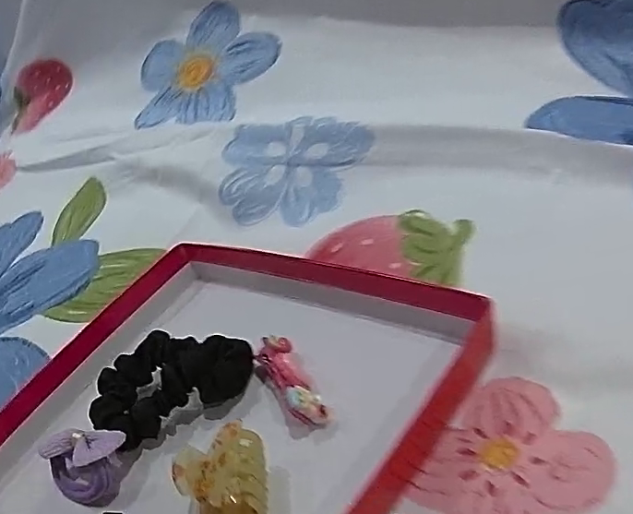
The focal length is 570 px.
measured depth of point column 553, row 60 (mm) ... 372
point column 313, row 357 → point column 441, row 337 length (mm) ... 63
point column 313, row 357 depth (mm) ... 272
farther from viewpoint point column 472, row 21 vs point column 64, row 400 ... point column 472, row 21
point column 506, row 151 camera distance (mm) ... 324
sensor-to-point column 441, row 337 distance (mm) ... 258
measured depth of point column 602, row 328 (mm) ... 229
